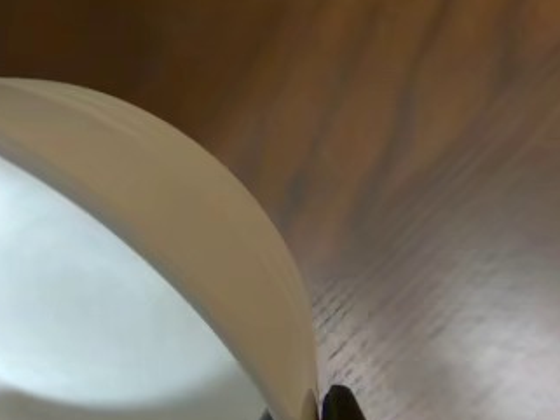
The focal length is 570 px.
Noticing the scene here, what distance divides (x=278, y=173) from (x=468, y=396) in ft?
0.39

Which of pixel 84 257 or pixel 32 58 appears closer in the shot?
pixel 84 257

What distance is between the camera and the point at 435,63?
18.2 centimetres

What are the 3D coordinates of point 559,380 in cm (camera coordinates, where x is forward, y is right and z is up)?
(21.7, 11.1, -6.8)

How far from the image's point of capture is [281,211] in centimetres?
20.1

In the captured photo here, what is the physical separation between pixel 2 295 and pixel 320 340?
0.12 m

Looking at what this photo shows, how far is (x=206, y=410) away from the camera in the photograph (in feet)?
0.46

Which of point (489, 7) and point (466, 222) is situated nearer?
point (489, 7)

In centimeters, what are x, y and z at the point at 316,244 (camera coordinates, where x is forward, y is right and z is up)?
(20.4, 1.4, -1.3)

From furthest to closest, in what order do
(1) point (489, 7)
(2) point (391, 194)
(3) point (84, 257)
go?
1. (2) point (391, 194)
2. (1) point (489, 7)
3. (3) point (84, 257)

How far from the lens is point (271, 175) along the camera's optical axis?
0.20 meters

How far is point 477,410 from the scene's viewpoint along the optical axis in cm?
22.3

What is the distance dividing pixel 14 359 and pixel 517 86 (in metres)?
0.17

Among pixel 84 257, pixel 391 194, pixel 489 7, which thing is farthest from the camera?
pixel 391 194

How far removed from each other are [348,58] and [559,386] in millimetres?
153

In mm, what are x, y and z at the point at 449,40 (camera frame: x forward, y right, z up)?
(180, 54, 54)

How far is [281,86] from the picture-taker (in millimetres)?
188

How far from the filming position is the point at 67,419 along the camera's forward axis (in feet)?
0.48

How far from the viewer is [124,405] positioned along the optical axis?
145 mm

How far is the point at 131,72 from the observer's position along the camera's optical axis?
0.19 meters

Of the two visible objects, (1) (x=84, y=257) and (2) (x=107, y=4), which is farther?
(2) (x=107, y=4)

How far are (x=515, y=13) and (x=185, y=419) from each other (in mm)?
155
